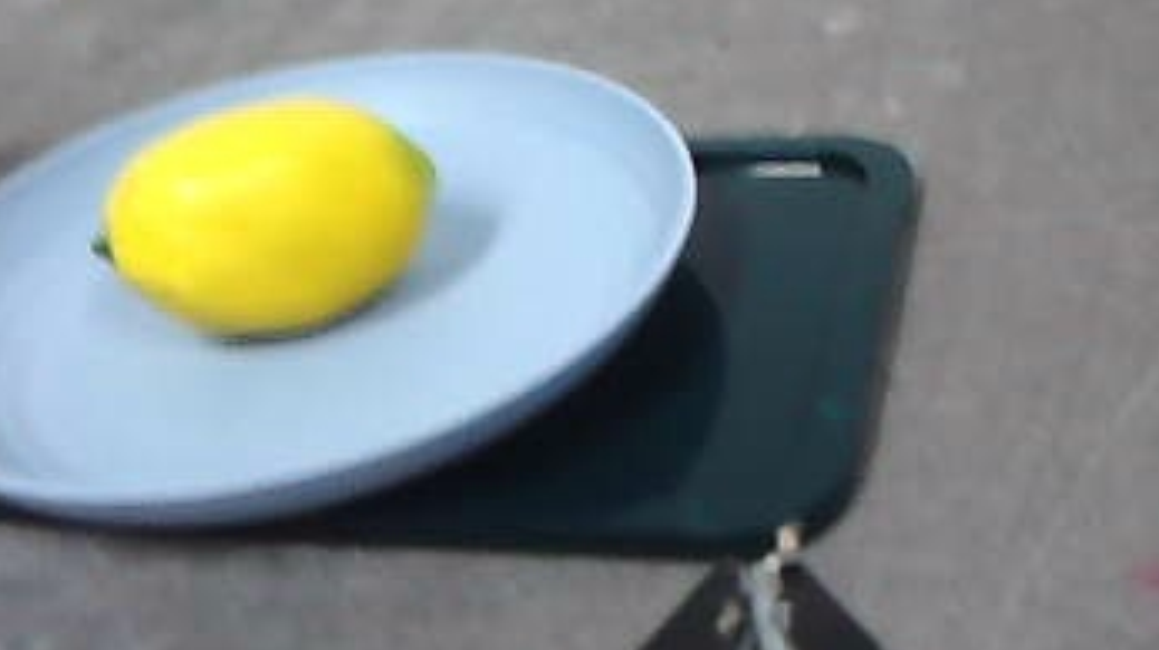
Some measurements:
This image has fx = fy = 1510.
Question: What would you say the width of the lemon is? [cm]
Answer: 7.2 centimetres

Question: Please compute the straight-line distance between the lemon near [269, 212] and the plate near [534, 296]. [cm]
Answer: 6.7 centimetres

